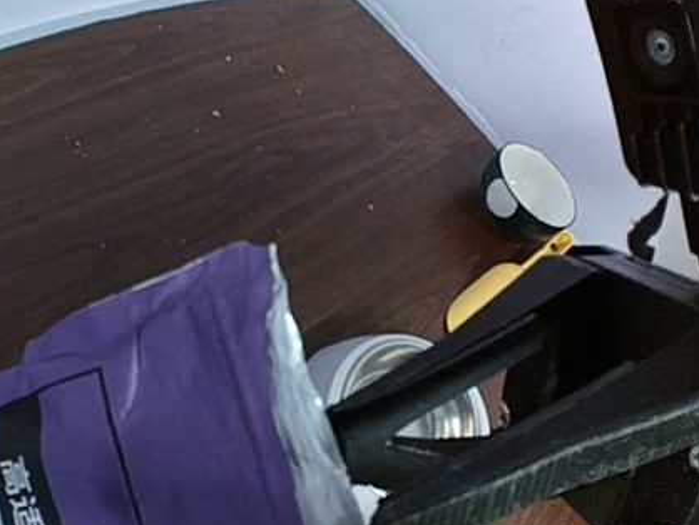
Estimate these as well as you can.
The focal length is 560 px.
measured depth of the surface at (74, 355):
12.3 cm
the surface at (301, 273) range from camera:
46.3 cm
the surface at (280, 229) or the surface at (577, 494) nearer camera:
The surface at (577, 494)
the surface at (19, 52) depth value:
44.2 cm
Euclidean the surface at (320, 437)–the surface at (74, 355):
6.6 cm
